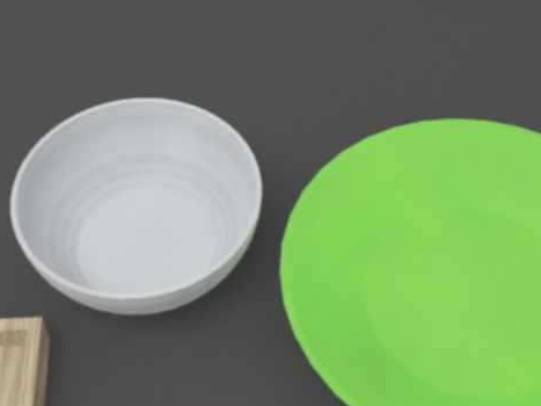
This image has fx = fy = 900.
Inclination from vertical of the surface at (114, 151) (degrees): 29
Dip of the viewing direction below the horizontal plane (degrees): 54
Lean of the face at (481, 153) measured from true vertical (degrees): 55
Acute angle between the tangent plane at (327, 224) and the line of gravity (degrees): 55
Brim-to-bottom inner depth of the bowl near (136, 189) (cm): 3.8
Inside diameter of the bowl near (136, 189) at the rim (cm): 9.5
